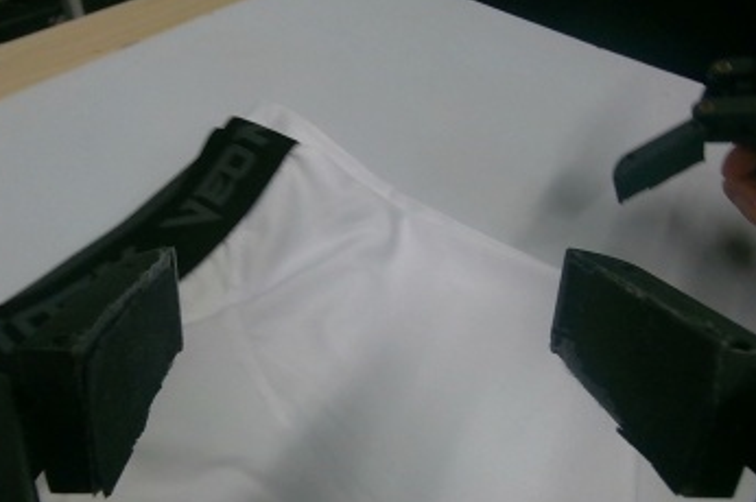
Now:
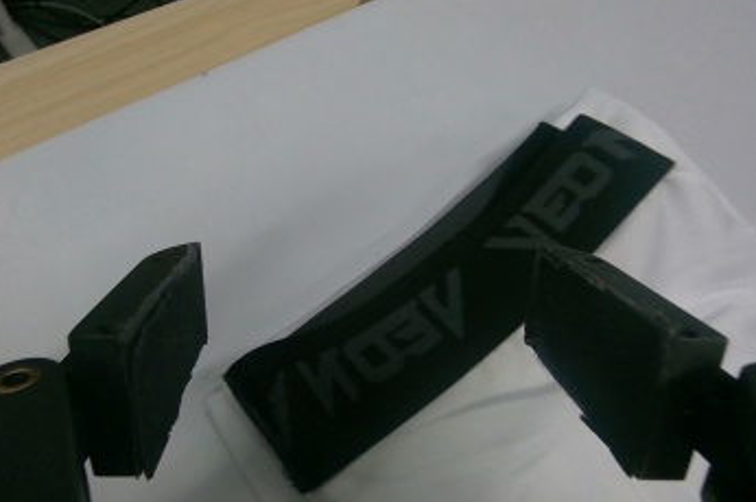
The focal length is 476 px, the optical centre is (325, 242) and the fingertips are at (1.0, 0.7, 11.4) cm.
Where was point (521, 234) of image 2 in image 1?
[190, 213]
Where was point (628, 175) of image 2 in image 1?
[265, 156]
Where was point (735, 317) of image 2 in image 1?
[356, 249]
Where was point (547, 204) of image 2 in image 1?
[211, 187]
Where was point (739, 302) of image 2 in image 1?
[359, 237]
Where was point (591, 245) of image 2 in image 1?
[239, 212]
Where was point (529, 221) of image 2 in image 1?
[197, 202]
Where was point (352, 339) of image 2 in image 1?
[23, 311]
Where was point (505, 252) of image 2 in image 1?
[177, 228]
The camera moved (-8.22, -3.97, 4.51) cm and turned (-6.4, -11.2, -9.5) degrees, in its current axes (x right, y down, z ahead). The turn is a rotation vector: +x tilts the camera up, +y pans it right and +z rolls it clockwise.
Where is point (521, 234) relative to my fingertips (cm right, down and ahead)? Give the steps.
In image 1: (190, 213)
Lens distortion: small
Without the rotation = (190, 213) rotated by (6.4, 11.2, 9.5) degrees = (296, 147)
Parallax in x = 296 - 521 = -225 px
Pixels from centre = 296 - 325 = -29 px
Depth = (focal length * move right - pixels from centre * move ahead) / parallax = (476 * (-8.22) - (-29) * 4.51) / (-225) = (-3912.72 - (-130.79)) / (-225) = -3781.93 / (-225) = 16.8 cm
Right of the camera = (x - centre x) * depth / focal length = (521 - 325) * 16.8 / 476 = 6.9 cm
Down from the camera = (y - centre y) * depth / focal length = (234 - 242) * 16.8 / 476 = -0.3 cm
Offset = (right, down, depth) - fingertips = (6.9, -0.3, 16.8) - (1.0, 0.7, 11.4) = (5.9, -1.0, 5.4) cm
Between the fingers? no
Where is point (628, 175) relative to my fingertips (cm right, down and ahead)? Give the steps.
In image 1: (265, 156)
Lens distortion: small
Without the rotation = (265, 156) rotated by (6.4, 11.2, 9.5) degrees = (378, 99)
Parallax in x = 378 - 628 = -250 px
Pixels from centre = 378 - 325 = 53 px
Depth = (focal length * move right - pixels from centre * move ahead) / parallax = (476 * (-8.22) - 53 * 4.51) / (-250) = (-3912.72 - 239.03) / (-250) = -4151.75 / (-250) = 16.6 cm
Right of the camera = (x - centre x) * depth / focal length = (628 - 325) * 16.6 / 476 = 10.6 cm
Down from the camera = (y - centre y) * depth / focal length = (175 - 242) * 16.6 / 476 = -2.3 cm
Offset = (right, down, depth) - fingertips = (10.6, -2.3, 16.6) - (1.0, 0.7, 11.4) = (9.6, -3.0, 5.2) cm
Between the fingers? no
